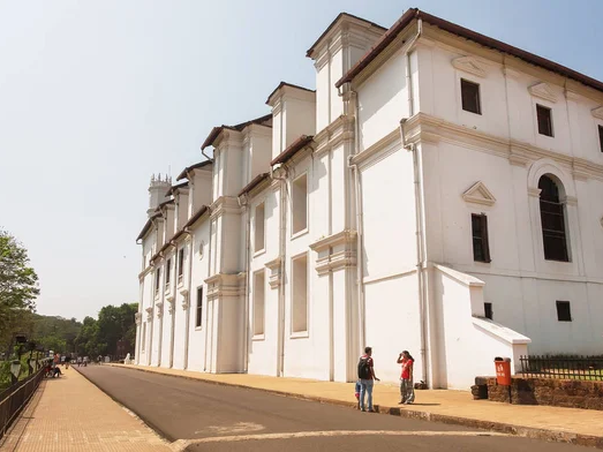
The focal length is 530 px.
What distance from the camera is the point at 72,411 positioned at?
12.6 meters

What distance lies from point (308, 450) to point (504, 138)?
45.3 feet

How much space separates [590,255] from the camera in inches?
736

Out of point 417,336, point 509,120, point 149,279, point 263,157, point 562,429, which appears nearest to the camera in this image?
point 562,429

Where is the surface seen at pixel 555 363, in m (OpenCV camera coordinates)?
(5.91, 3.21, 12.14)

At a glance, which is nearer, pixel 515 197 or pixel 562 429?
pixel 562 429

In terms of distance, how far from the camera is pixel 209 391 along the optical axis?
17.7 metres

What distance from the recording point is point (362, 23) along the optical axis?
21.1m

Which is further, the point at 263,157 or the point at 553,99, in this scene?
the point at 263,157

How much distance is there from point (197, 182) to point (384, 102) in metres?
22.8

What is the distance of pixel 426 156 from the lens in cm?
1594

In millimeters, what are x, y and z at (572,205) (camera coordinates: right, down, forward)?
(9800, -730, 18837)

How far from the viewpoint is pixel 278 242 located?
25.3 metres

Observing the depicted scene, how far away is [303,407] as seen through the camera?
40.1ft

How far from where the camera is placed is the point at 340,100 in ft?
68.5

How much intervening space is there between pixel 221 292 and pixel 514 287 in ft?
56.1

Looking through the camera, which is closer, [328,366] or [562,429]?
[562,429]

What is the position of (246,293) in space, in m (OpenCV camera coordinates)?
(-3.01, 3.67, 28.80)

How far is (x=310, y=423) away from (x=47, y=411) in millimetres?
7090

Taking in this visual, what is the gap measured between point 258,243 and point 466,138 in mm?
14288

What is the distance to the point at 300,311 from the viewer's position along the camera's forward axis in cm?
2341

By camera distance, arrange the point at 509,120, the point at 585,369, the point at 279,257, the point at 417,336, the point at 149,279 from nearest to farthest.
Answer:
the point at 585,369 → the point at 417,336 → the point at 509,120 → the point at 279,257 → the point at 149,279

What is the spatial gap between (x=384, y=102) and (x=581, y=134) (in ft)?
27.0
